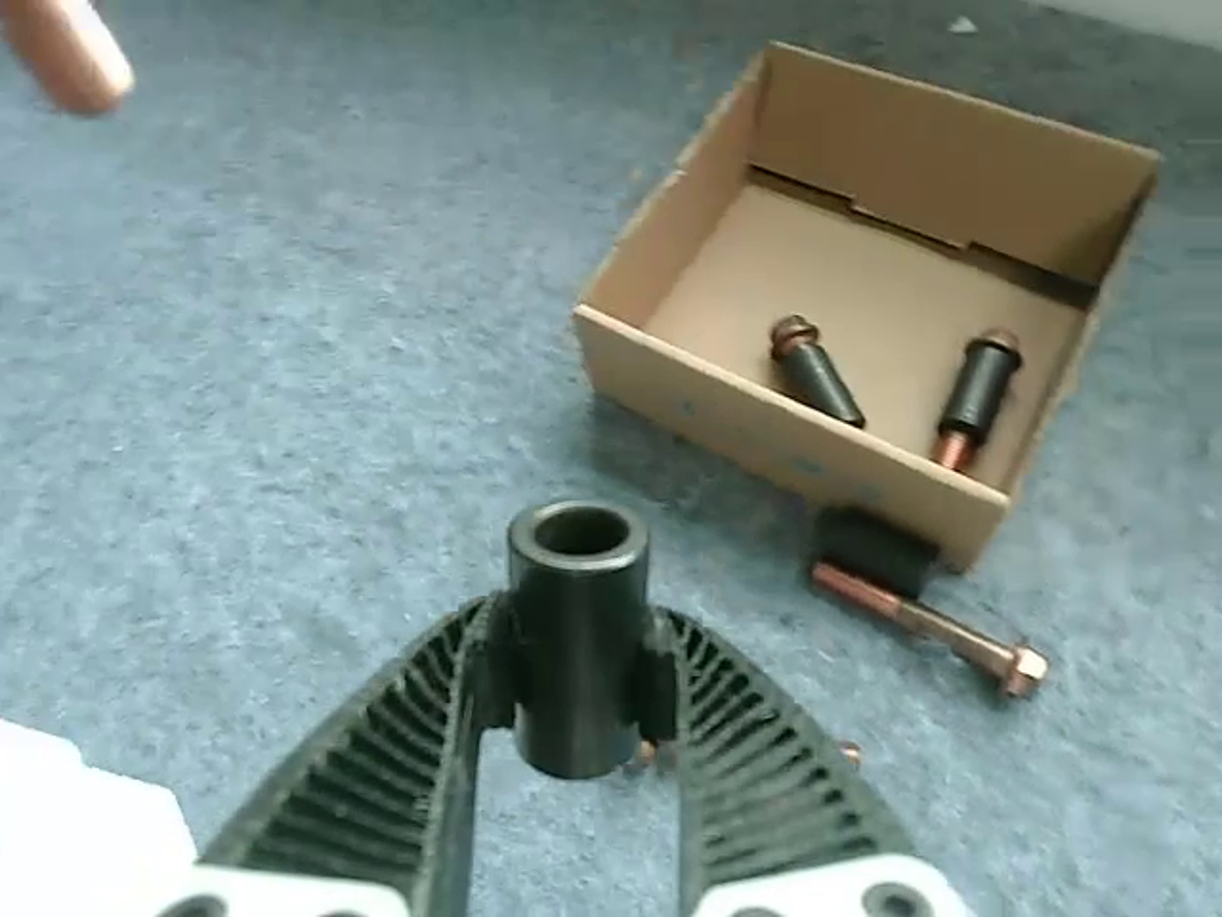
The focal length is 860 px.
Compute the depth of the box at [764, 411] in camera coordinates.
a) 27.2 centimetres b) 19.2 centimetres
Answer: a) 27.2 centimetres
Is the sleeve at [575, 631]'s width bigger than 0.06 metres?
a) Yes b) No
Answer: b) No
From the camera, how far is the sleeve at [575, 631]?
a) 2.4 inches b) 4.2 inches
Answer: b) 4.2 inches
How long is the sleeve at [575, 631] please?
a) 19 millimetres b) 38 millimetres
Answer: b) 38 millimetres
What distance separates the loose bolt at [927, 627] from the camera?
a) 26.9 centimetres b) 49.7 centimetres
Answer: a) 26.9 centimetres
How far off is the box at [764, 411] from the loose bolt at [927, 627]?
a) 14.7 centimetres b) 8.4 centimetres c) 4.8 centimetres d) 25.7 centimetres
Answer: b) 8.4 centimetres
